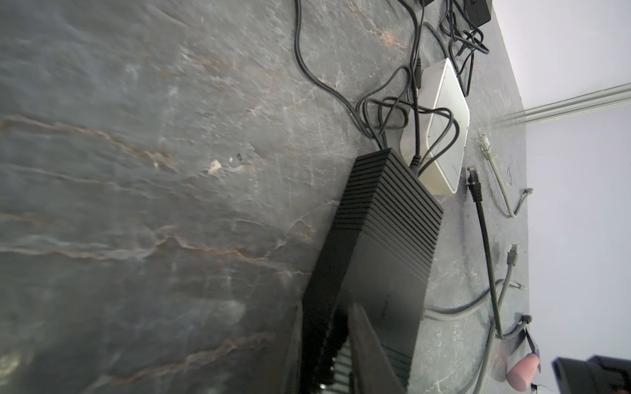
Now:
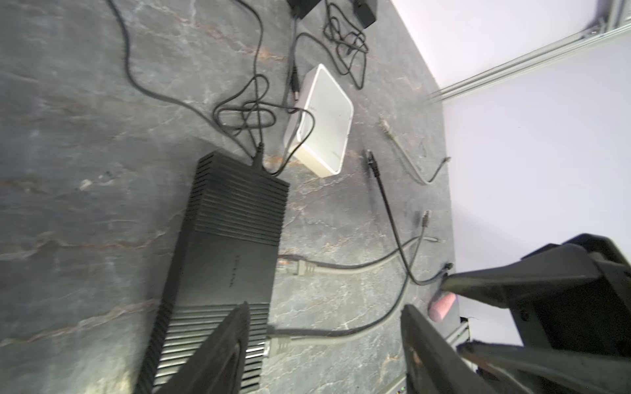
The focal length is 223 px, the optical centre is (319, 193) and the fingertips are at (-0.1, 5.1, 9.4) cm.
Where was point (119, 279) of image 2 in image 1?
[234, 300]
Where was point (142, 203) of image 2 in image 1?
[268, 201]
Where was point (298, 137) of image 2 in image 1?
[442, 145]
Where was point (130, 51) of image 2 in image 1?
[275, 7]
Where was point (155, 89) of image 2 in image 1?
[293, 59]
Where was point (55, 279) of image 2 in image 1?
[168, 294]
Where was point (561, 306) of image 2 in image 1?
out of view
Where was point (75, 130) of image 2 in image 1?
[213, 95]
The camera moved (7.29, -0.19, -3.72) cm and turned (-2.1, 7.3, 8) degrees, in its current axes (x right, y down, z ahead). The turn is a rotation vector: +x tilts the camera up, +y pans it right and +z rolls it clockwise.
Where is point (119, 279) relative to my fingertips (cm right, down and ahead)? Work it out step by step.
Same point in image 1: (234, 300)
Lens distortion: small
Corrected for the turn = (234, 300) rotated by (2.1, -7.3, -8) degrees = (218, 309)
Disparity in x = 218 − 119 = 99 px
Pixels from centre = 218 − 319 = -101 px
Depth = (focal length × move right − pixels from centre × move ahead) / disparity = (223 × 7.29 − (-101) × (-3.72)) / 99 = (1625.67 − 375.72) / 99 = 1249.95 / 99 = 12.6 cm
Right of the camera ≈ -11.4 cm
Down from the camera ≈ 4.6 cm
From the fingertips = (right, down, depth) − fingertips = (-11.4, 4.6, 12.6) − (-0.1, 5.1, 9.4) = (-11.3, -0.5, 3.2) cm
Between the fingers? no
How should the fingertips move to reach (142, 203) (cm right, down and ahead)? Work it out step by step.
Same point in image 1: (268, 201)
Lens distortion: small
Corrected for the turn = (268, 201) rotated by (2.1, -7.3, -8) degrees = (238, 202)
Disparity in x = 238 − 142 = 96 px
Pixels from centre = 238 − 319 = -81 px
Depth = (focal length × move right − pixels from centre × move ahead) / disparity = (223 × 7.29 − (-81) × (-3.72)) / 96 = (1625.67 − 301.32) / 96 = 1324.35 / 96 = 13.8 cm
Right of the camera = (x − centre x) × depth / focal length = (142 − 319) × 13.8 / 223 = -11.0 cm
Down from the camera = (y − centre y) × depth / focal length = (203 − 193) × 13.8 / 223 = 0.6 cm
From the fingertips = (right, down, depth) − fingertips = (-11.0, 0.6, 13.8) − (-0.1, 5.1, 9.4) = (-10.9, -4.5, 4.4) cm
Between the fingers? no
